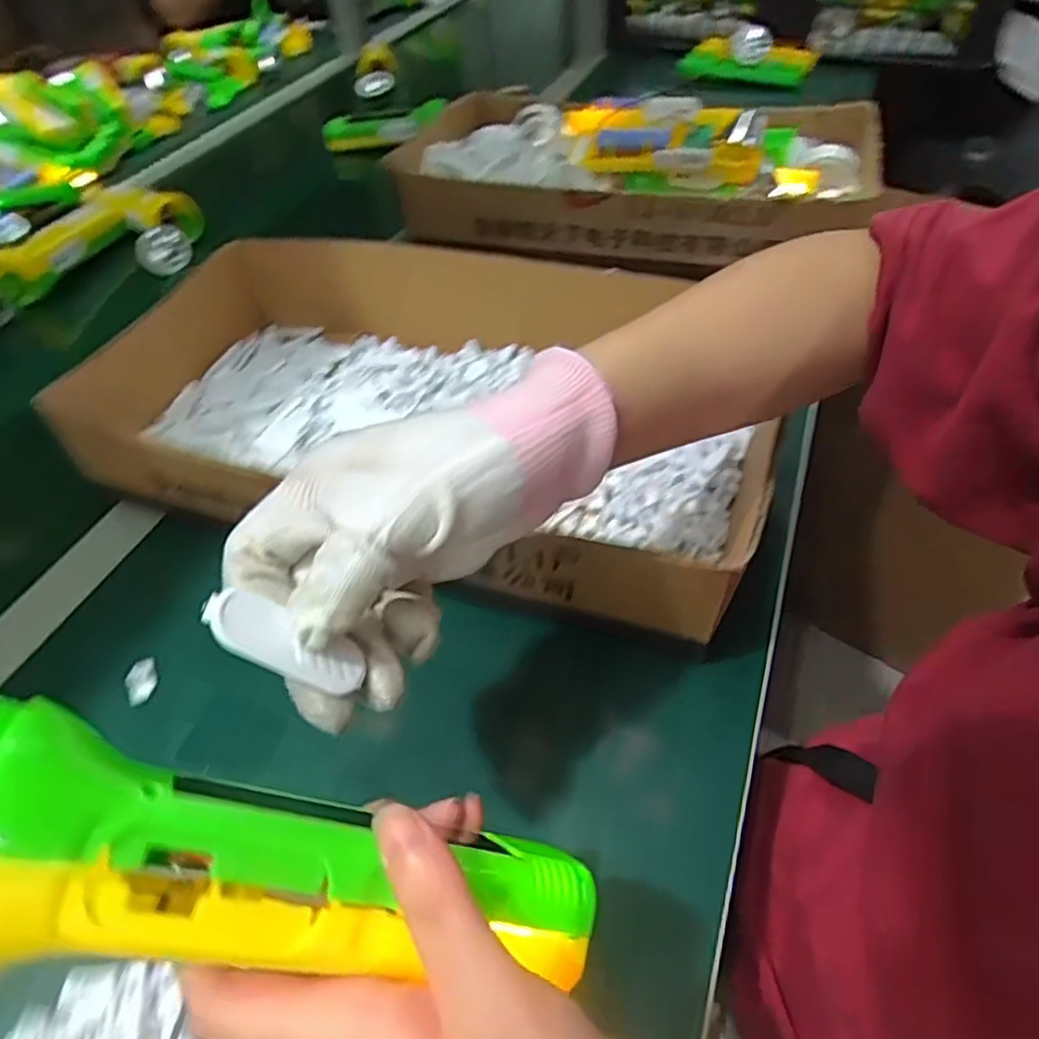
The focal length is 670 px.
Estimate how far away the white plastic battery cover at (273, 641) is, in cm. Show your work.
Edges: (204, 606), (364, 679)
Actual size ≈ 5.1 cm
Size in the image = √((364 - 204)² + (679 - 606)²) = 176 px
Depth = focal length × actual size / size in the image = 670 × 5.1 / 176 = 19.4 cm
